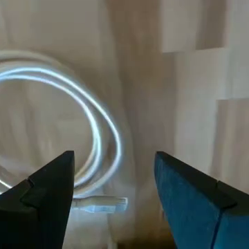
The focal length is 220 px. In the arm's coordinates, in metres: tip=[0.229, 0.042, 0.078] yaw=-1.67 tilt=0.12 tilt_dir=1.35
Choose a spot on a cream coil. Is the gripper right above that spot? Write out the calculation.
Cream coil: at (34, 131)
Spot straight below the gripper: (121, 116)
Error right in the image ≈ -0.078 m
Error up in the image ≈ -0.017 m
Image right, in the arm's axes = (cos(yaw), sin(yaw)) = (cos(-1.67), sin(-1.67)) = (-0.099, -0.995)
Image up, in the arm's axes = (-sin(yaw), cos(yaw)) = (0.995, -0.099)
Move = error right * image right + error up * image up = -0.078 * (-0.099, -0.995) + (-0.017) * (0.995, -0.099) = (-0.009, 0.079) m
Target = tip + move = (0.229, 0.042) + (-0.009, 0.079) = (0.220, 0.121) m
Length of the move = sqrt((-0.009)^2 + 0.079^2) = 0.080 m
Lined up (within 0.02 m)? 0.080 >= 0.02, so no
